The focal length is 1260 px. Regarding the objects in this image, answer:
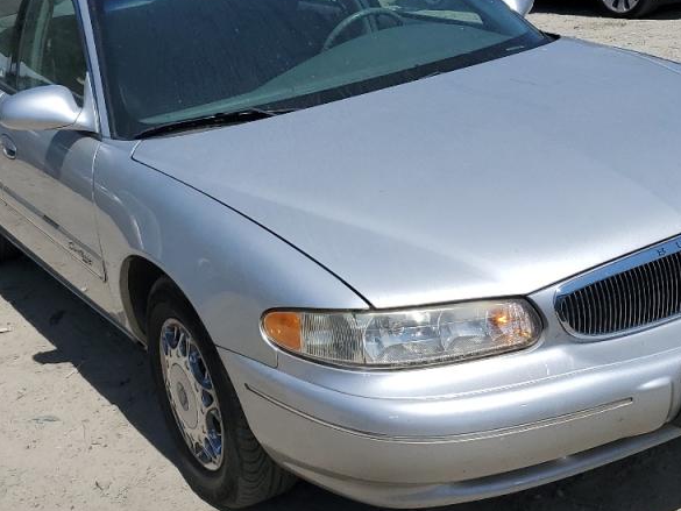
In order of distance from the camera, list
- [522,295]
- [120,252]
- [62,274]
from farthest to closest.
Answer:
1. [62,274]
2. [120,252]
3. [522,295]

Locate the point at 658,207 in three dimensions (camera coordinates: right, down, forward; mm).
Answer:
(802, -122, 3195)

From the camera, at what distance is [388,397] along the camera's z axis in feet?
9.77

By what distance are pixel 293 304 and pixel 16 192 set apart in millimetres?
2201

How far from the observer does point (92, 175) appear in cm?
402

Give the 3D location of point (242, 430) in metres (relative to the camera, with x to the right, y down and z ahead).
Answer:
(-0.27, 0.48, 3.47)

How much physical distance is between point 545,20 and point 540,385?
8.35 metres

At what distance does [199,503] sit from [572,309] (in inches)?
57.5

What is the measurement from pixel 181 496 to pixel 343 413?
113cm

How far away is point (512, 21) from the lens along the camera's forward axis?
4640 millimetres

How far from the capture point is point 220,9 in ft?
14.1

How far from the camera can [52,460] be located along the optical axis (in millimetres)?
4328

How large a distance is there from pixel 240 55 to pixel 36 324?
197cm

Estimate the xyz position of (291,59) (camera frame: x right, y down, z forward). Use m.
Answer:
(-0.16, -0.66, 4.20)

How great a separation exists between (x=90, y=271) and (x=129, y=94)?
635 millimetres

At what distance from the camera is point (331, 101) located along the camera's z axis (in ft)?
13.1

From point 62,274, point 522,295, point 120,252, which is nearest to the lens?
point 522,295

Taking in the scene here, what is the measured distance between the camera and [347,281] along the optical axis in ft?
9.96

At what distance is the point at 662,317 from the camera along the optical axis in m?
3.15

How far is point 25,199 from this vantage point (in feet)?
15.8

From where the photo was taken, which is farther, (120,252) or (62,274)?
(62,274)

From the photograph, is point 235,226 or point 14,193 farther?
point 14,193
